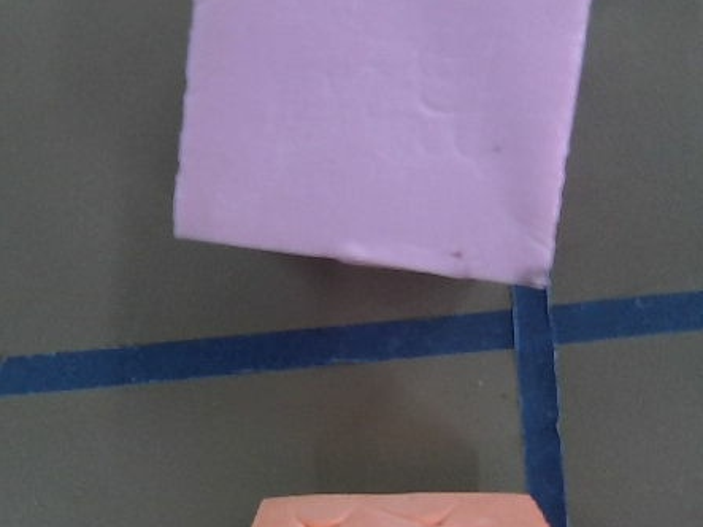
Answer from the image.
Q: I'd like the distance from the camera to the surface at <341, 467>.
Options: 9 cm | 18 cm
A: 18 cm
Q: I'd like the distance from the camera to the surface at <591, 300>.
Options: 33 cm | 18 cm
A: 18 cm
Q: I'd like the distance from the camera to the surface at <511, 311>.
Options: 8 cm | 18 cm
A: 18 cm
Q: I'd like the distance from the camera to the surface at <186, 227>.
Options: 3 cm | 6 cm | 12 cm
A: 12 cm
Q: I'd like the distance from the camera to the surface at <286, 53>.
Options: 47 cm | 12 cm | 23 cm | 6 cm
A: 12 cm
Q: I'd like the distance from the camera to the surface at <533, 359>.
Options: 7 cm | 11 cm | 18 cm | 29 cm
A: 18 cm
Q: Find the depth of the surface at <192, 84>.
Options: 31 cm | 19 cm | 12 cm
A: 12 cm
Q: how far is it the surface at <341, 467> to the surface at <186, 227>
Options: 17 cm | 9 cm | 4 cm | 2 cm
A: 9 cm
